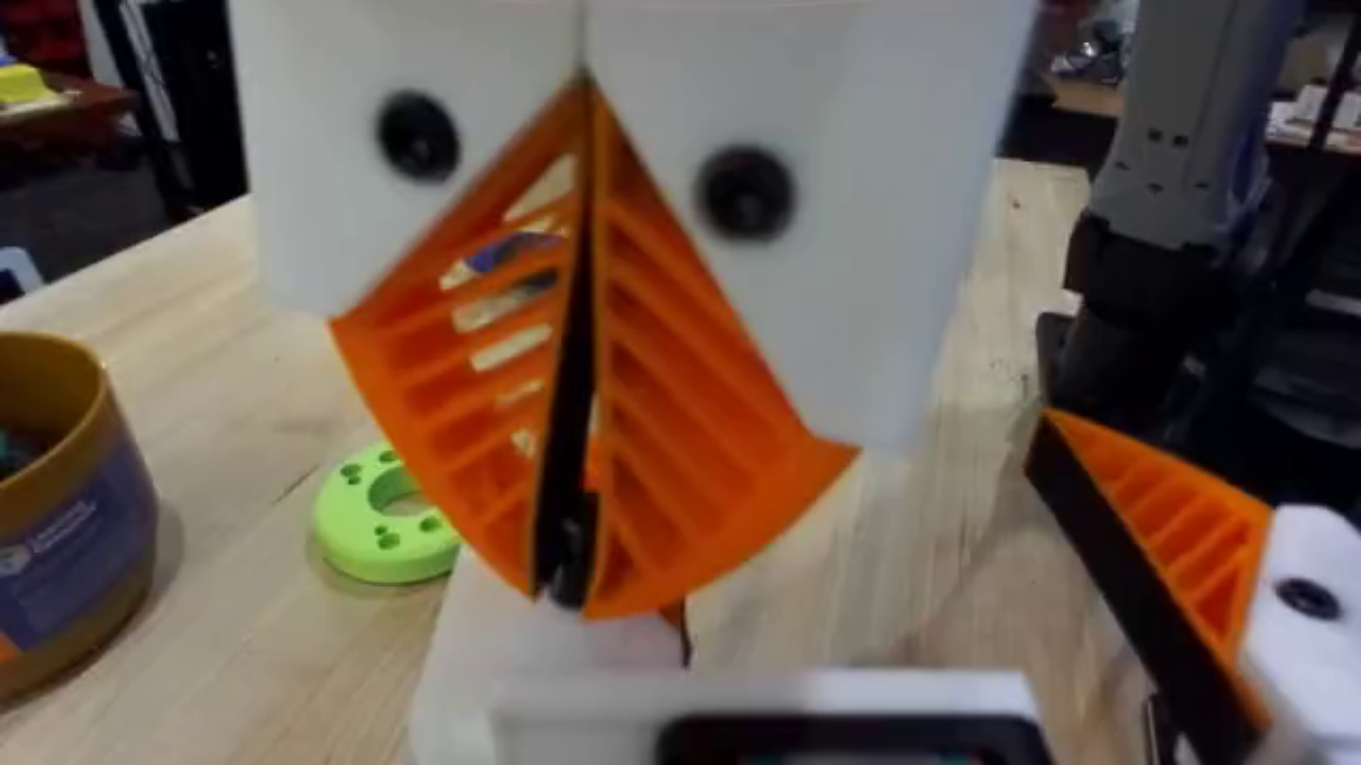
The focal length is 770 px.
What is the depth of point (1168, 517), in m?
0.18
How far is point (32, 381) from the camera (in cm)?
34.5
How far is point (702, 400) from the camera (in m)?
0.12
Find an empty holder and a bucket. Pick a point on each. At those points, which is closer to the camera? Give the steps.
Empty holder: pixel (522, 651), depth ≈ 13.8 cm
Bucket: pixel (77, 511), depth ≈ 28.8 cm
Comparison: 13.8 < 28.8
Closer to the camera: empty holder
